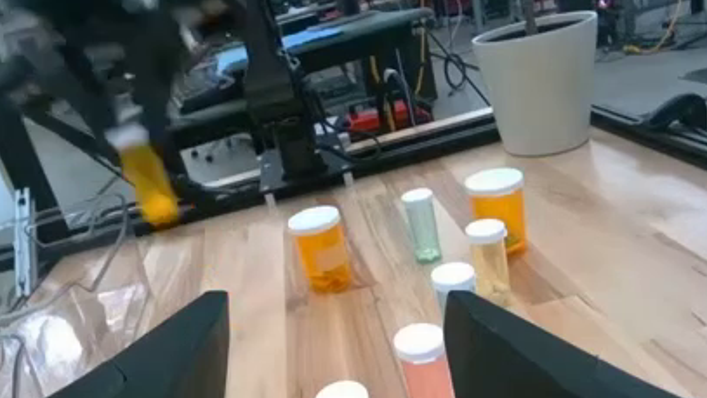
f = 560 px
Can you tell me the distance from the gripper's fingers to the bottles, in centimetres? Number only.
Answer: 44.3
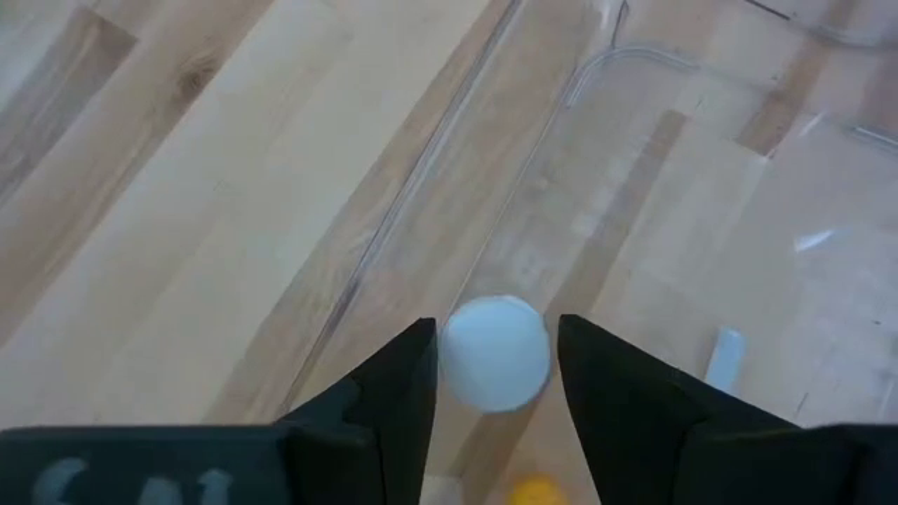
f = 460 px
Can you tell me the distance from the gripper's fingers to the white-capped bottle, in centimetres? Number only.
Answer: 0.9
